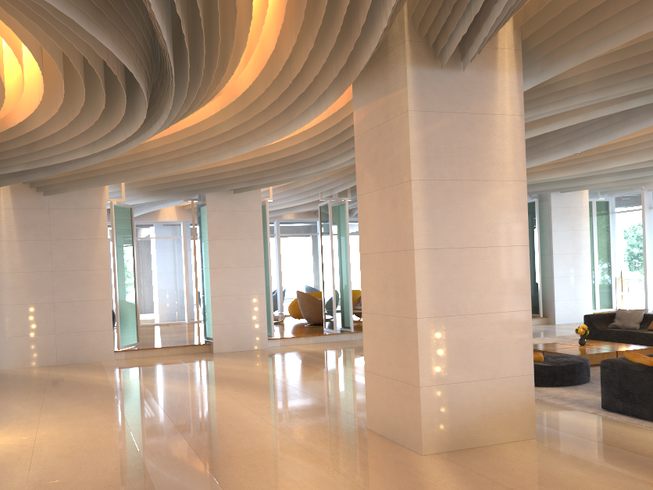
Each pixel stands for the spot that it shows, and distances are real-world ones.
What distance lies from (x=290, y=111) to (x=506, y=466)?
4936mm

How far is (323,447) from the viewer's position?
665 cm

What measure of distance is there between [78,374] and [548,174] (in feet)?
34.5

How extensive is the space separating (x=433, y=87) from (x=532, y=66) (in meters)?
1.30

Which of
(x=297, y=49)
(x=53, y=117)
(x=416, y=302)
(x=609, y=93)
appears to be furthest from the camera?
(x=53, y=117)

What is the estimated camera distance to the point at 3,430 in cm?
804

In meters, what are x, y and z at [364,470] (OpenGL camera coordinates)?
(0.32, -1.93, -5.81)

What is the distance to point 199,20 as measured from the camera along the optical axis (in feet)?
22.5

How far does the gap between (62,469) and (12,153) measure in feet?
20.1

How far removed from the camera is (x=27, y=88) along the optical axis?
9193 mm

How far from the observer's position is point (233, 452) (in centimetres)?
659

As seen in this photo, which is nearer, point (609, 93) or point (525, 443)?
point (525, 443)

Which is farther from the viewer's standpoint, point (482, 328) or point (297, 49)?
point (297, 49)

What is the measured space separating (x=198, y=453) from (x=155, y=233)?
1651 cm

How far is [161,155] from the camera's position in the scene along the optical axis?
11.7 meters

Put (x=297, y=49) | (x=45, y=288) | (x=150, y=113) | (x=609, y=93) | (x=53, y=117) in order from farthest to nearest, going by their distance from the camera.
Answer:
(x=45, y=288), (x=53, y=117), (x=150, y=113), (x=609, y=93), (x=297, y=49)

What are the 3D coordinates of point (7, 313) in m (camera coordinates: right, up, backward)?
(-6.49, -1.40, -14.02)

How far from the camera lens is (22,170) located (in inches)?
477

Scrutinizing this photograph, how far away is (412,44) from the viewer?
636cm

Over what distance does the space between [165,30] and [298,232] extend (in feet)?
61.8

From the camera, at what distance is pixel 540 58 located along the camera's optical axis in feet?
22.6

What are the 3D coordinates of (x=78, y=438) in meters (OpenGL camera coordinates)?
(-2.72, -2.12, -7.47)

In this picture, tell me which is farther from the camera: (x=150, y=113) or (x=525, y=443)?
(x=150, y=113)
